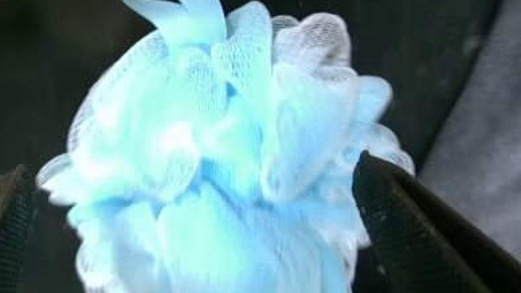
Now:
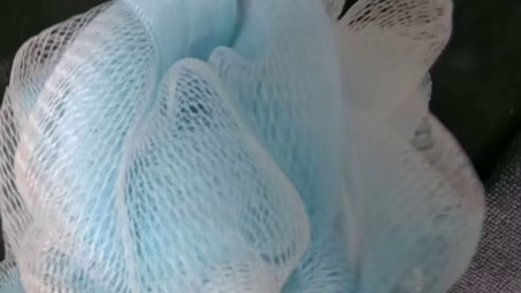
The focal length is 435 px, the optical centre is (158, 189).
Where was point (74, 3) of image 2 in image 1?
hidden
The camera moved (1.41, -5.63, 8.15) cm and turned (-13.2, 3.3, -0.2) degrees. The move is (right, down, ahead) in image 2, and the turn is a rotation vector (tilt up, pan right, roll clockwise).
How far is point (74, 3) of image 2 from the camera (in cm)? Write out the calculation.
Match in image 1: hidden, so can't triangulate
Depth by eye ≈ 12.7 cm
